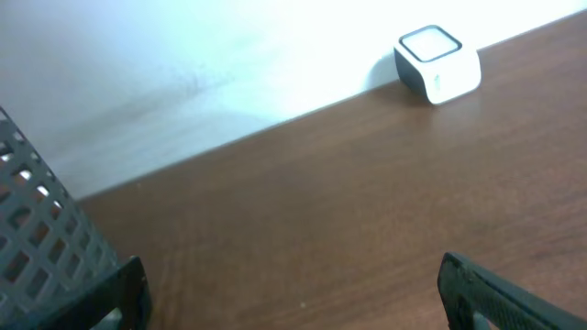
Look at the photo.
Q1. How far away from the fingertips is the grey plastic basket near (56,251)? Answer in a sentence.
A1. The grey plastic basket near (56,251) sits 292 millimetres from the gripper's fingertips.

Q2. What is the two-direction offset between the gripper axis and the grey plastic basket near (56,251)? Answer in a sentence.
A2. In the gripper frame, pointing the fingers straight at the grey plastic basket near (56,251) calls for a shift of 224 millimetres left and 122 millimetres down.

